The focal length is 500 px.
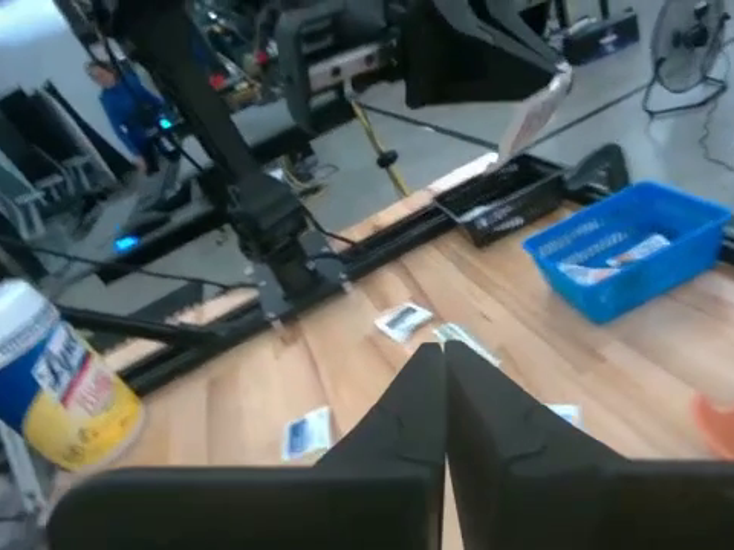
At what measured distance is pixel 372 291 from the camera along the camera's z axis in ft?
2.14

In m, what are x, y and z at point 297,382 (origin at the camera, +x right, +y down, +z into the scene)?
(-0.076, 0.120, 0.557)

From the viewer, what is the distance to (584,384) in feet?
1.29

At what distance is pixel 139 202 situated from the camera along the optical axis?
128.8cm

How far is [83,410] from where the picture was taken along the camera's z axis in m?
0.54

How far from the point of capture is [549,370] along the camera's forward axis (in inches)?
16.57

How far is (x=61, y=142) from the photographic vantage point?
4889 mm

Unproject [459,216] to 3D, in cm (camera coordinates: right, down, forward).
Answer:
(13.2, -8.3, 69.7)

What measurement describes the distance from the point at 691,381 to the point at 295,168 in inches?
151.44

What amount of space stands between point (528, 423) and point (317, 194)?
382.7 cm

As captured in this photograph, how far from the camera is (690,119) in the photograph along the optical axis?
2.45 metres

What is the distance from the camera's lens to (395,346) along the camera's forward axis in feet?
1.77

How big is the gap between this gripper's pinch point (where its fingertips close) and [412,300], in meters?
0.49

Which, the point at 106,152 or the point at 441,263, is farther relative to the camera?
the point at 106,152

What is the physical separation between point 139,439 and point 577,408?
48.7cm

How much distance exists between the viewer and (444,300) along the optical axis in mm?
571

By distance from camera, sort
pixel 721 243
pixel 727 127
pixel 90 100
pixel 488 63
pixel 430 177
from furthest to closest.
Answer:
1. pixel 90 100
2. pixel 430 177
3. pixel 727 127
4. pixel 721 243
5. pixel 488 63

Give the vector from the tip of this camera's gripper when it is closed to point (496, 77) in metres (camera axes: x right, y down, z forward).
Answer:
(0.045, -0.114, 0.124)

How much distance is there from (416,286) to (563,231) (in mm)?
194

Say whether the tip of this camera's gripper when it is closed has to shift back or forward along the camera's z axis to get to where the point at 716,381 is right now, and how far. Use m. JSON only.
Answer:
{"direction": "forward", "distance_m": 0.238}

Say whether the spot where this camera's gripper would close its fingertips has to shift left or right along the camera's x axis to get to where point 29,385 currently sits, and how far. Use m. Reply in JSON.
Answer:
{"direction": "left", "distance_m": 0.352}

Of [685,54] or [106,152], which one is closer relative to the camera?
[685,54]

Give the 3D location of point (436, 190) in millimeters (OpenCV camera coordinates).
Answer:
(119, -144, 835)

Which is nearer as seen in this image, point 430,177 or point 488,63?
point 488,63

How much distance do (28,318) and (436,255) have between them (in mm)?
463

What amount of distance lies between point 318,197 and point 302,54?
3.57m

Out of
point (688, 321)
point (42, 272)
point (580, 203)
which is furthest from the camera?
point (42, 272)
